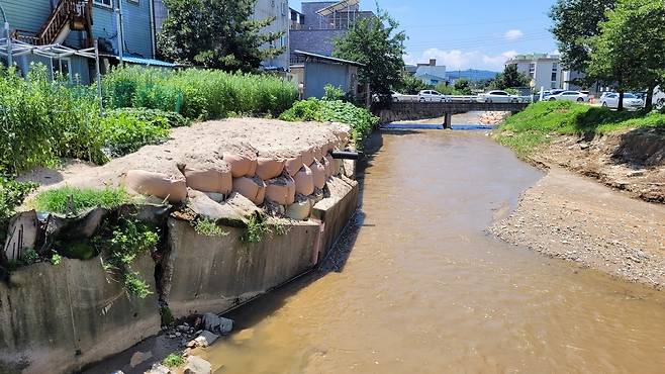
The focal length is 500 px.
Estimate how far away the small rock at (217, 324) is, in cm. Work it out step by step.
Edge pixels: (202, 320), (232, 329)
Physical size ~ 41.1 cm
Apparent size = sqrt((232 - 202)**2 + (329 - 320)**2) = 31 px
Distance = focal length * physical size / apparent size = 500 * 41.1 / 31 = 662.9 cm
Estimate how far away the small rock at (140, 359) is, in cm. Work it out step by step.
Edge pixels: (129, 364), (151, 352)
Physical size ~ 28.3 cm
Apparent size = sqrt((151 - 129)**2 + (364 - 352)**2) = 25 px
Distance = focal length * physical size / apparent size = 500 * 28.3 / 25 = 566.0 cm
